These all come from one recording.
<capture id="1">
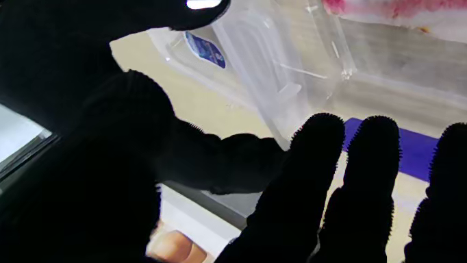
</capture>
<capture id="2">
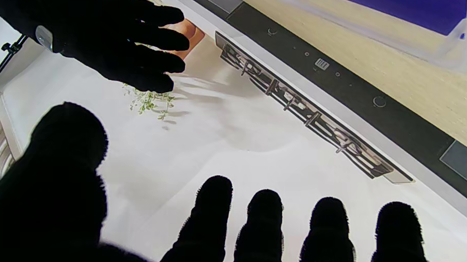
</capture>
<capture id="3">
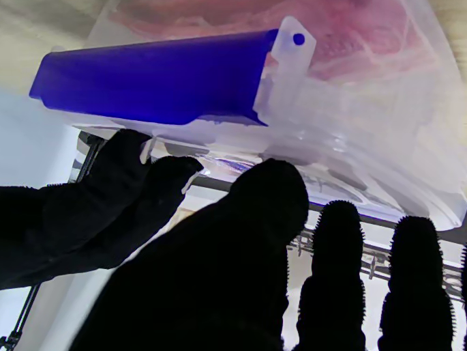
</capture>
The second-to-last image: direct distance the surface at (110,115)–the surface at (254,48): 42.9 centimeters
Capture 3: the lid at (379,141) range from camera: 9.9 centimeters
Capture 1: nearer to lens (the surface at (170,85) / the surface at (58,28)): the surface at (58,28)
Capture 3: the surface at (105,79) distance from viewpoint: 13.4 centimeters
